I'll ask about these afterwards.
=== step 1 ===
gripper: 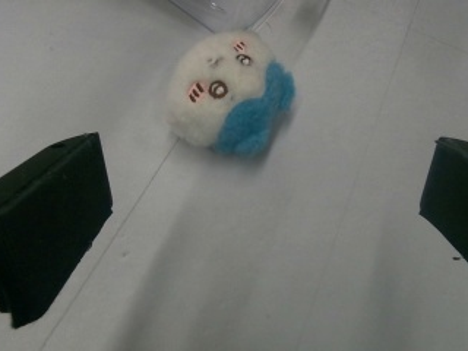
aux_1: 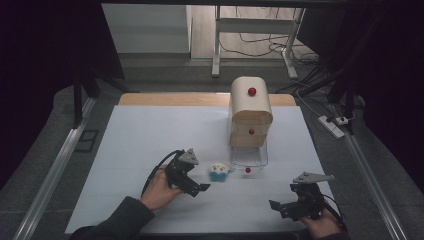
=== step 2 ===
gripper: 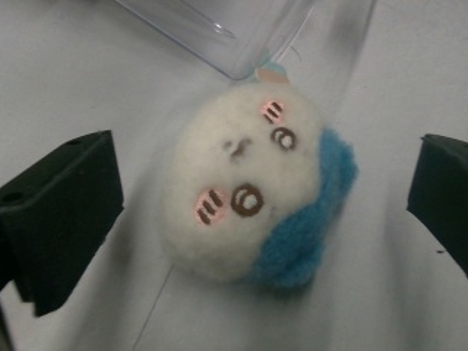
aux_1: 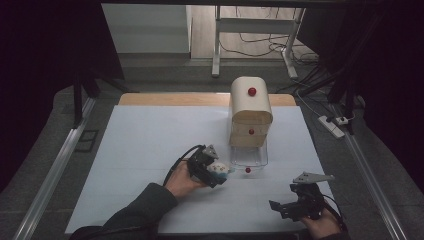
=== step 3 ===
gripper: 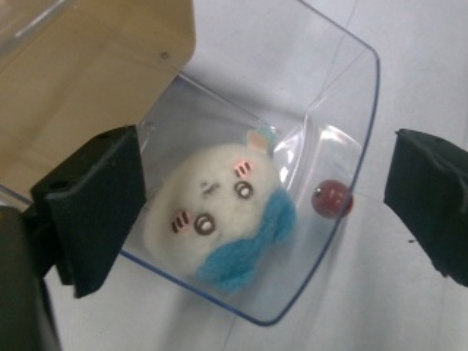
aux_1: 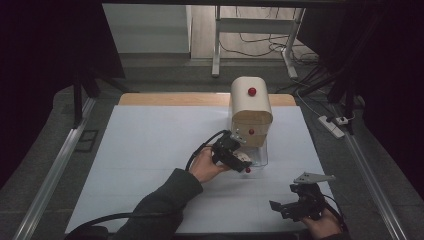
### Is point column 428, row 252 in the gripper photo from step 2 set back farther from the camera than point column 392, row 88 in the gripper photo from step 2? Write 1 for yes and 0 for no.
0

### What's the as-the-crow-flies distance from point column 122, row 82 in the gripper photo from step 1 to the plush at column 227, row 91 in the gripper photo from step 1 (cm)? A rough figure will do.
I get 7 centimeters.

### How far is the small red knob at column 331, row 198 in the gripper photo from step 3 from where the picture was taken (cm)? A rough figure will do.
Roughly 13 centimeters.

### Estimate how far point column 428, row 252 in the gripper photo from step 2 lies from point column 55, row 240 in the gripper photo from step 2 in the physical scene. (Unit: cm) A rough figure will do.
About 12 centimeters, straight-line.

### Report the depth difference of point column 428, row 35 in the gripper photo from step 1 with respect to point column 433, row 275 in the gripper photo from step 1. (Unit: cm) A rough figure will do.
Around 6 centimeters deeper.

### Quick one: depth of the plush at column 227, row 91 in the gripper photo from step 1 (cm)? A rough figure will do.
I'd say 14 centimeters.

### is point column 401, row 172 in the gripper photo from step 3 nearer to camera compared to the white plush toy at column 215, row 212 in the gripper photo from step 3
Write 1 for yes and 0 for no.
1

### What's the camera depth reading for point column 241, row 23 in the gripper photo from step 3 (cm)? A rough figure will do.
Maybe 22 centimeters.

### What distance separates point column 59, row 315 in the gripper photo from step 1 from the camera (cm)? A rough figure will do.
Approximately 13 centimeters.

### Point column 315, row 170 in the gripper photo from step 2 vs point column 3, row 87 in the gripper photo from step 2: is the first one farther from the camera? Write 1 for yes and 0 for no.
0

